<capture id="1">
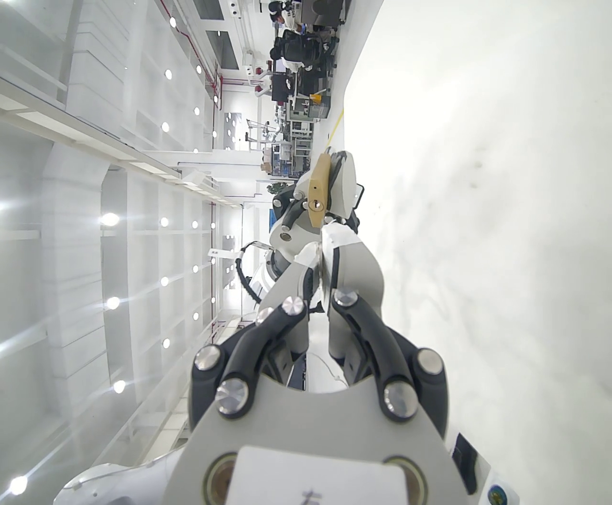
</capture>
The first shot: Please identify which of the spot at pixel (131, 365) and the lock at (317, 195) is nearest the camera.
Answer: The lock at (317, 195)
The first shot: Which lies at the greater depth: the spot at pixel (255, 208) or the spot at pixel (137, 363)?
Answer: The spot at pixel (255, 208)
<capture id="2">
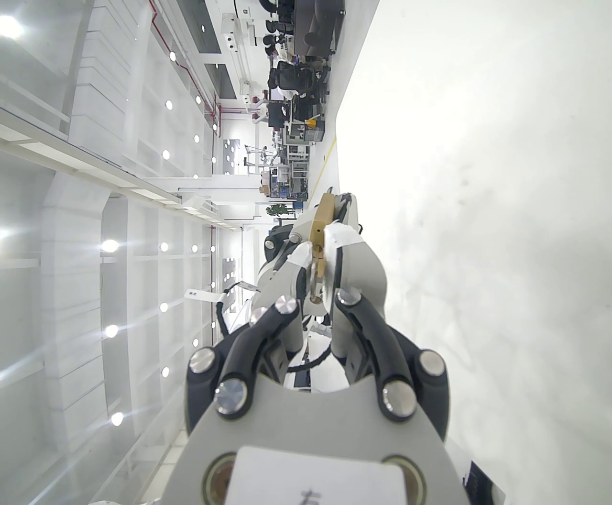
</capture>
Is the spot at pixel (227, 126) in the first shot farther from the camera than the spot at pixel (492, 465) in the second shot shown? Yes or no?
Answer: Yes
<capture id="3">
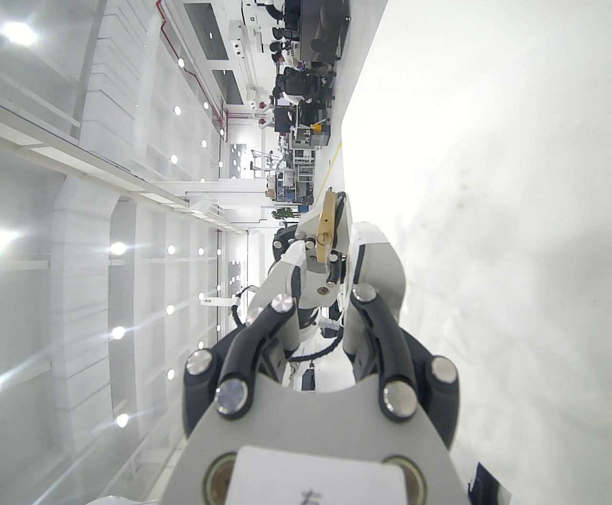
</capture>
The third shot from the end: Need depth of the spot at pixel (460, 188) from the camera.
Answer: Around 0.21 metres
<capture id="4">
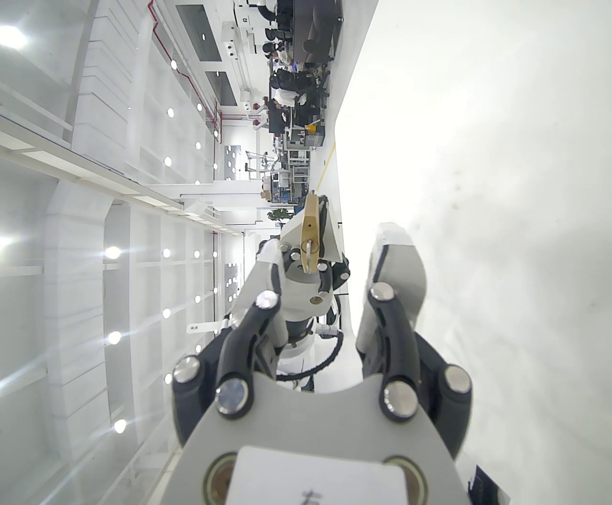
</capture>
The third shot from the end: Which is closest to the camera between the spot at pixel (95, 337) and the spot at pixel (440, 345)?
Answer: The spot at pixel (440, 345)
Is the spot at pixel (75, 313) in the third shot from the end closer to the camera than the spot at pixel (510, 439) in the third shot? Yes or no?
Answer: No
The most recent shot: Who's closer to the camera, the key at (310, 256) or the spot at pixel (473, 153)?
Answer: The key at (310, 256)
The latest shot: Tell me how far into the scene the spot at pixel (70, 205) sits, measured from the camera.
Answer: Around 2.37 metres
